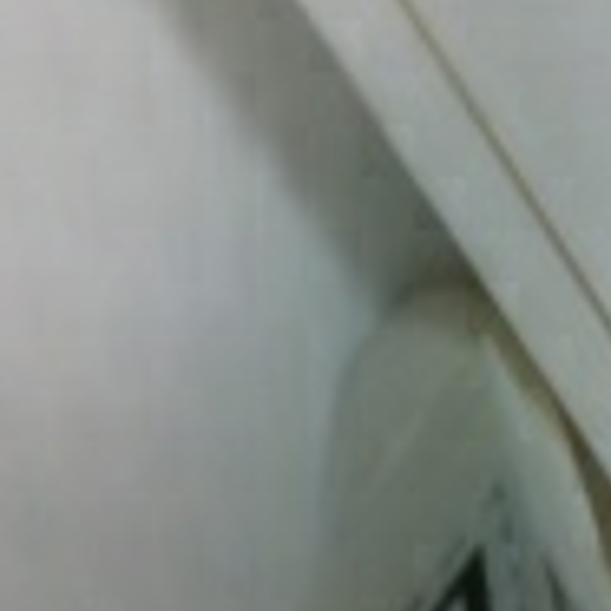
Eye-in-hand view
The point at (298, 344) lies at roughly 14 centimeters from the camera.
Relative to the camera, the point at (463, 509) sits at a depth of 9 centimeters.
The point at (476, 285) lies at roughly 13 centimeters from the camera.
Of the point at (522, 312) and the point at (128, 476), nearest the camera position is the point at (522, 312).
